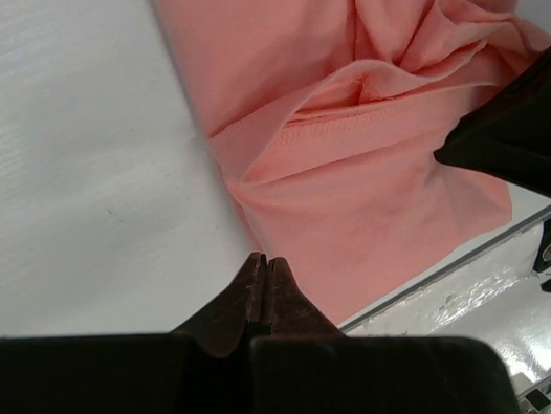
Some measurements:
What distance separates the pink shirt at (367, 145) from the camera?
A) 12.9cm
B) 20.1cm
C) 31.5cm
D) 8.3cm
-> B) 20.1cm
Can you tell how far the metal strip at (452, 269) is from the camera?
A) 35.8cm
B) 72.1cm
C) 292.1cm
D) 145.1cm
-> A) 35.8cm
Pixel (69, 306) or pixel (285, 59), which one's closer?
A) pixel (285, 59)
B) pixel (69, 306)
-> A) pixel (285, 59)
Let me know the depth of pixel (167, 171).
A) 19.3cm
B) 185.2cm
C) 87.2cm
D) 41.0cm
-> A) 19.3cm
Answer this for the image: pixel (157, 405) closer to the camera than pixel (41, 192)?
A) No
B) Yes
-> B) Yes
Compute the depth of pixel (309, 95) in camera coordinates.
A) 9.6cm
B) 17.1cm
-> B) 17.1cm
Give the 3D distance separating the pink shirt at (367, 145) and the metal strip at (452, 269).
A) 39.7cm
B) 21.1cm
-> B) 21.1cm
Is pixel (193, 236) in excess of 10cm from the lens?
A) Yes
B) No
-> A) Yes
